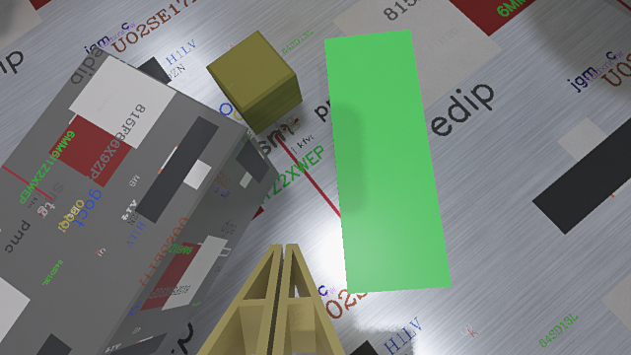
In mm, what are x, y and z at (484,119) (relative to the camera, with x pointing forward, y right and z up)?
(156, 73, 25)

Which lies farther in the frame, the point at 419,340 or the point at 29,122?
the point at 29,122

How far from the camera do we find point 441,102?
0.160 m

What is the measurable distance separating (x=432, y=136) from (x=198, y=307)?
120 millimetres

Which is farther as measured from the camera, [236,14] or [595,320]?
[236,14]

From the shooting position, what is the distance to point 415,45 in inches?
6.60

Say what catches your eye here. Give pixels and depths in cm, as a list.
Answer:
- block [384,166]: 11.7 cm
- box [120,214]: 10.1 cm

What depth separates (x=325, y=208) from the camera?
0.152 m

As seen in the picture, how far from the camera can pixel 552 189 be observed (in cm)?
14.7

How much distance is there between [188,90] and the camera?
171mm

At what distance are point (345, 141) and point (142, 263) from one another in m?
0.070

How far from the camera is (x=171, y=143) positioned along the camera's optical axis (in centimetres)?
10.5

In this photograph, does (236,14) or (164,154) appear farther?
(236,14)

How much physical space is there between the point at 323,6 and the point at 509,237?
0.438ft

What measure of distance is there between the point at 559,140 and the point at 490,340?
3.40 inches

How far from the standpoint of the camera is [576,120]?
153 millimetres

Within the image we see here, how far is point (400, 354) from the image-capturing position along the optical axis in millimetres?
136

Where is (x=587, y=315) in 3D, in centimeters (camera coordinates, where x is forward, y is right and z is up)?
(13.5, 10.1, -5.1)
